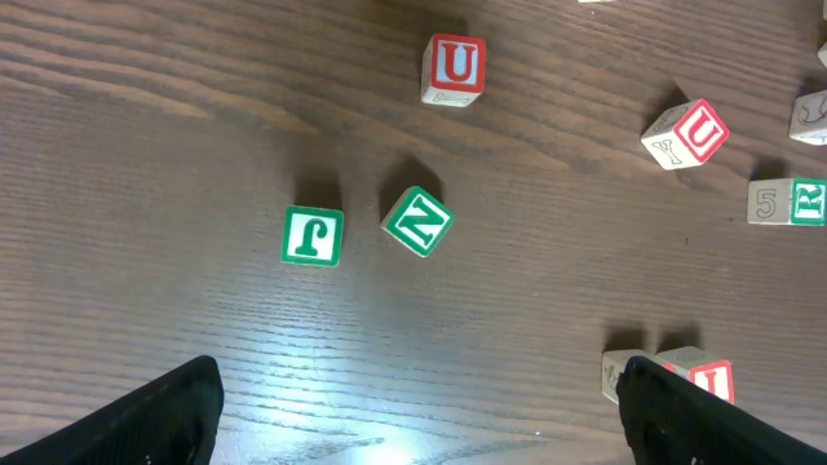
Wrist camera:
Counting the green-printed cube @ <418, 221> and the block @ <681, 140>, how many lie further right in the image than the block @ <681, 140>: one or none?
None
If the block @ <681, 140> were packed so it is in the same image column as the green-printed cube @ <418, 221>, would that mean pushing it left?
Yes
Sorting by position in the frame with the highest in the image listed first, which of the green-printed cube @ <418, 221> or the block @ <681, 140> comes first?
The block
